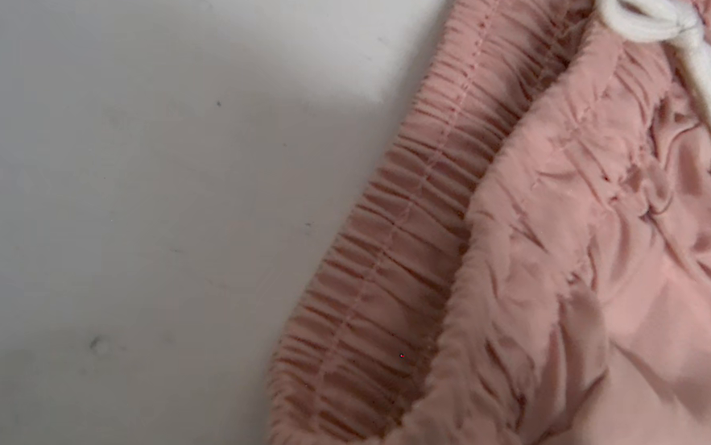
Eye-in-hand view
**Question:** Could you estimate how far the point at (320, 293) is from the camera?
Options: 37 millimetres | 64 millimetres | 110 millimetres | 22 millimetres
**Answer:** 110 millimetres

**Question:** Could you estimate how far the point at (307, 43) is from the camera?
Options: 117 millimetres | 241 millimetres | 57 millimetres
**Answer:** 117 millimetres

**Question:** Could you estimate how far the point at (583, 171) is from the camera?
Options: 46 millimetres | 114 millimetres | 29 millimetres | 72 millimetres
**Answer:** 114 millimetres

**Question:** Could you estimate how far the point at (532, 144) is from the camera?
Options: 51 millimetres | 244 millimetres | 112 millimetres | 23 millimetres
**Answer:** 112 millimetres

